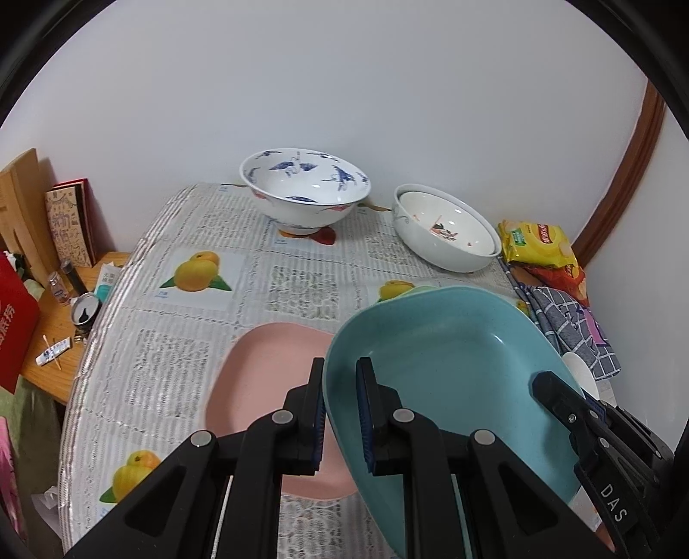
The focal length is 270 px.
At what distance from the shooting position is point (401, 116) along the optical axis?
35.7 cm

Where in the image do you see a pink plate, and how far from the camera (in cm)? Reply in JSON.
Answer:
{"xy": [267, 387], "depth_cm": 21.5}

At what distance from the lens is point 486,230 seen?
41.4 centimetres

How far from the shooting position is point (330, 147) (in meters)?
0.40

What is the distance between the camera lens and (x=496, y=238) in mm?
390

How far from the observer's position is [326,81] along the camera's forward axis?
12.16 inches

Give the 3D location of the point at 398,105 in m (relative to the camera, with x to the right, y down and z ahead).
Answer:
(0.095, -0.319, 0.342)

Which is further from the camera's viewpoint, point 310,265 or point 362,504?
point 310,265

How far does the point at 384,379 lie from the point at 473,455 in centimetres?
7.8

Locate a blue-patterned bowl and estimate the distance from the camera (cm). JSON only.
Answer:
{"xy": [306, 185], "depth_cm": 40.8}

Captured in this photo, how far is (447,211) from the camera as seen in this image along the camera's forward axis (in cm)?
45.6

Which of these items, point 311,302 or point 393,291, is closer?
point 311,302

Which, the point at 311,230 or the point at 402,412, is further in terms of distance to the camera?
the point at 311,230

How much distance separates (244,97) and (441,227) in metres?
0.42

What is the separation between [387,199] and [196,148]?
0.37m

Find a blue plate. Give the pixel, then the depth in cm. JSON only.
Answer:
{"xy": [452, 357], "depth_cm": 15.1}

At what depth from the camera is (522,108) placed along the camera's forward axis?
1.026ft

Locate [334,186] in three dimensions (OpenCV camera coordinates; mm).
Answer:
(-9, -182, 401)

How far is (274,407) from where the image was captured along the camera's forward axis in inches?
8.13

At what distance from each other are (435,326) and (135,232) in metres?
0.63

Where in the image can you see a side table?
(56,327)
